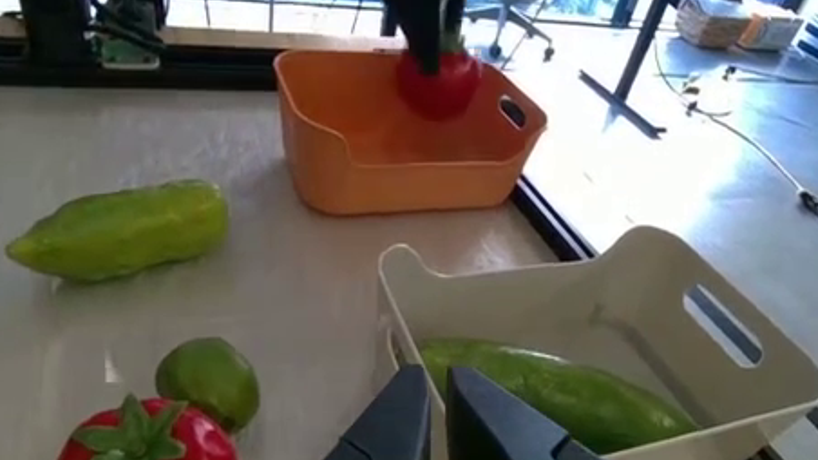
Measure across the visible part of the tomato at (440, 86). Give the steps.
Physical span ≈ 7.0 cm
Edge pixels: (397, 86), (478, 86)
Span in the image = 478 - 397 = 81 px
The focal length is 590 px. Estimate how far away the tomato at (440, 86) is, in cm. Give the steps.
Depth = focal length · physical span / span in the image = 590 · 7.0 / 81 = 51.0 cm
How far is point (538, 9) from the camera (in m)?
3.819
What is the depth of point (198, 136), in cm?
51.5
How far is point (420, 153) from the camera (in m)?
0.555
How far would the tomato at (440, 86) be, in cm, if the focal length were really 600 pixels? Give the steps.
Depth = focal length · physical span / span in the image = 600 · 7.0 / 81 = 51.9 cm
